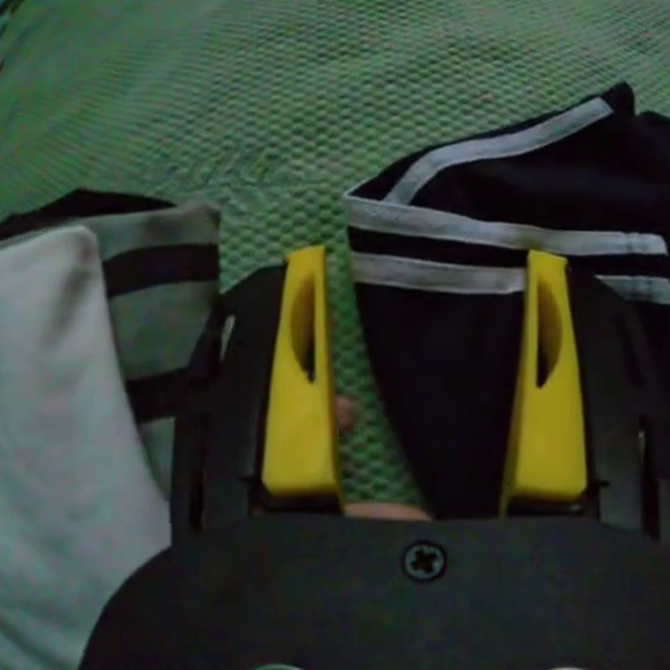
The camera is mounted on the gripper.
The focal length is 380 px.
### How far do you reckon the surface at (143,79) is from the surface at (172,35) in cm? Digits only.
5.0

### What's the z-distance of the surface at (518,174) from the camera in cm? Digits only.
16.2

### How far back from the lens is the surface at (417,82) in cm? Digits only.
19.7

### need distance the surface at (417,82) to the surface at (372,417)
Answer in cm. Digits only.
19.9

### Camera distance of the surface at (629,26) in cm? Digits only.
17.1

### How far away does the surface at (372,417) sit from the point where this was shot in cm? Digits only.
18.1

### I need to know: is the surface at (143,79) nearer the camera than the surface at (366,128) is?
no

